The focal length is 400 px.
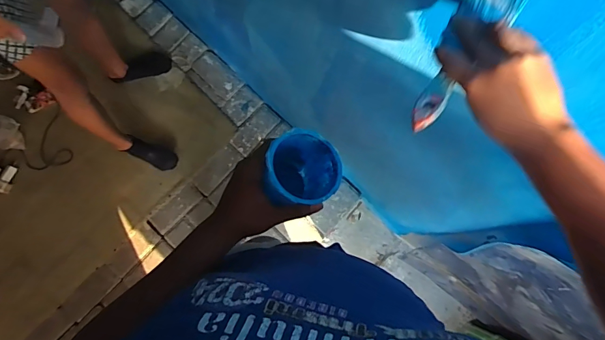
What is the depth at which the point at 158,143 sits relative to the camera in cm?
156.5

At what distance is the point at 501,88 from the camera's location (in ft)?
1.272

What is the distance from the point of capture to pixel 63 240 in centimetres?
159.6

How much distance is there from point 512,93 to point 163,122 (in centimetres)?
141.5

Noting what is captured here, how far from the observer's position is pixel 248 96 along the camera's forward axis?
1.660 meters

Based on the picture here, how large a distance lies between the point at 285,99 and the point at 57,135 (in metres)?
0.953

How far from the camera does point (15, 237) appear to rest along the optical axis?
1590mm

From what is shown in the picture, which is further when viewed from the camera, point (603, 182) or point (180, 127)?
point (180, 127)

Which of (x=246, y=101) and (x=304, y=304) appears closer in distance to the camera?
(x=304, y=304)

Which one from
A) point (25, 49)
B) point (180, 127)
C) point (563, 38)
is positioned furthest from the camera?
point (180, 127)

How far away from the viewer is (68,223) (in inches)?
63.42

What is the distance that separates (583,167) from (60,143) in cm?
177.4

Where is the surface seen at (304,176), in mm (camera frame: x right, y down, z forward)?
(2, 10, 560)

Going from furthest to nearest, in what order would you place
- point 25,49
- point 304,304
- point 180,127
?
point 180,127
point 25,49
point 304,304

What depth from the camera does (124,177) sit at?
1.641 metres

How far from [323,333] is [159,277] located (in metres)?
0.282

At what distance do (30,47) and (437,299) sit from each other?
1575 mm

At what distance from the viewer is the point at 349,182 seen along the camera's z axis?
1.579 meters

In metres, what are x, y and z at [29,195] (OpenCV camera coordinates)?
(-1.094, 0.103, 1.606)

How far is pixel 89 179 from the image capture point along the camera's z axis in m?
1.637

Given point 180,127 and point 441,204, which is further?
point 180,127

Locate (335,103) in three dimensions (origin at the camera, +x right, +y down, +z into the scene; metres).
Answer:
(0.090, -0.181, 1.099)

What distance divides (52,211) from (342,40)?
1416 mm
